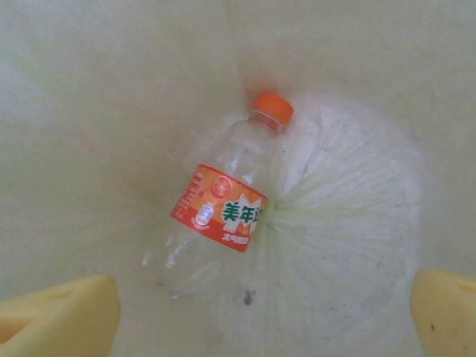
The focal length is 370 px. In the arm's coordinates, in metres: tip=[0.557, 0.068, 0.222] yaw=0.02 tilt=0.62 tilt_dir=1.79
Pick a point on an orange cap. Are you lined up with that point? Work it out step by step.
Orange cap: at (271, 103)
Spot straight below the gripper: (300, 236)
Error right in the picture ≈ -0.017 m
Error up in the picture ≈ 0.097 m
Picture right, in the arm's axes = (cos(yaw), sin(yaw)) = (cos(0.02), sin(0.02)) = (1.000, 0.020)
Picture up, in the arm's axes = (-sin(yaw), cos(yaw)) = (-0.020, 1.000)
Move = error right × picture right + error up × picture up = -0.017 × (1.000, 0.020) + 0.097 × (-0.020, 1.000) = (-0.019, 0.097) m
Target = tip + move = (0.557, 0.068) + (-0.019, 0.097) = (0.538, 0.165) m
Length of the move = √((-0.019)² + 0.097²) = 0.099 m
Lined up (within 0.02 m)? 0.099 ≥ 0.02, so no
